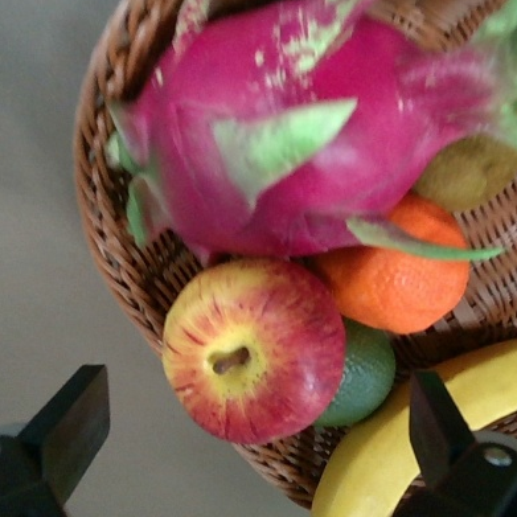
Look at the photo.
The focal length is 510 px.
How far is the apple at pixel (x=255, y=348) from me, looking through this camera? I need it in mm. A rough figure will do.
186 millimeters
Width of the apple at pixel (x=255, y=348) please. I need it in mm. A rough figure will do.
68 millimeters
Identify whichever of the dragon fruit at pixel (x=302, y=140) and the green fruit at pixel (x=361, y=378) lies farther from the camera.
the green fruit
Next, the distance between the dragon fruit at pixel (x=302, y=140) and the apple at pixel (x=255, y=348). I need it in mm. A rough figure will do.
83 millimeters
